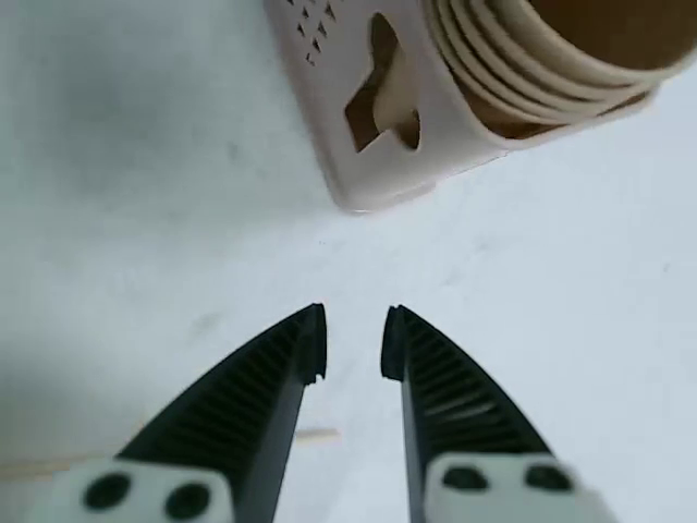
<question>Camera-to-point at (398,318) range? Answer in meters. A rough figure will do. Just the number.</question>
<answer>0.13</answer>
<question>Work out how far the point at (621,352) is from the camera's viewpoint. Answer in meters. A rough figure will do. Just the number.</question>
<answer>0.35</answer>
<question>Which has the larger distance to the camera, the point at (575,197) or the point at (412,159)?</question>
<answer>point at (575,197)</answer>
